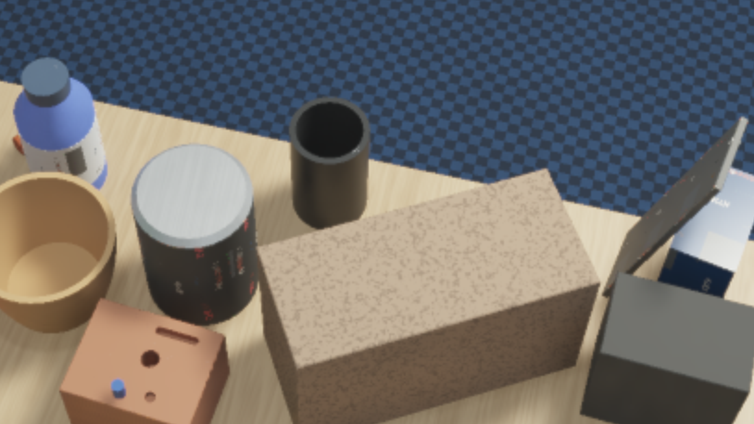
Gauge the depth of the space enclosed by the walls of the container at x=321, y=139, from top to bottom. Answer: 81 millimetres
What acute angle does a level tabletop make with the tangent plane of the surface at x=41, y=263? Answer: 0°
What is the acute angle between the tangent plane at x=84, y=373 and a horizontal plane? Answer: 0°
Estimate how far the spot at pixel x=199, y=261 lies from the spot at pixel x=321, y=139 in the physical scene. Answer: 148 millimetres
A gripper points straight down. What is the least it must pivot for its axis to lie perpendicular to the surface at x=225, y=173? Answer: 0°
